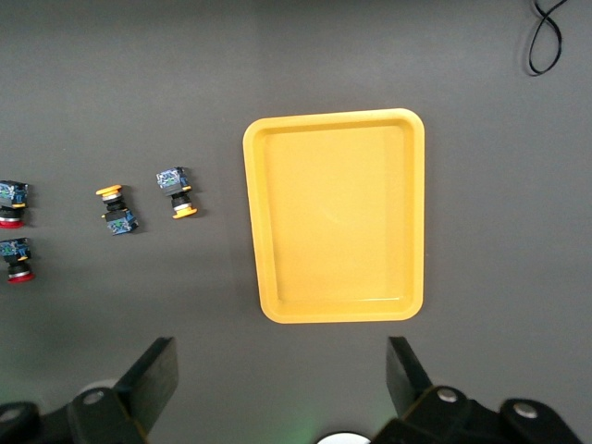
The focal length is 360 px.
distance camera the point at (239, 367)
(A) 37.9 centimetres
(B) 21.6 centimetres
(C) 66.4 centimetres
C
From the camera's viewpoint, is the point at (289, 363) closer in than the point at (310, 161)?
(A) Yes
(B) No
B
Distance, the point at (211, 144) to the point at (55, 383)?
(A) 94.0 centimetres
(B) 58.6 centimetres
B
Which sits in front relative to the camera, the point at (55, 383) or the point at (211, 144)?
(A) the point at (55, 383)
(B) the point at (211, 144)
B
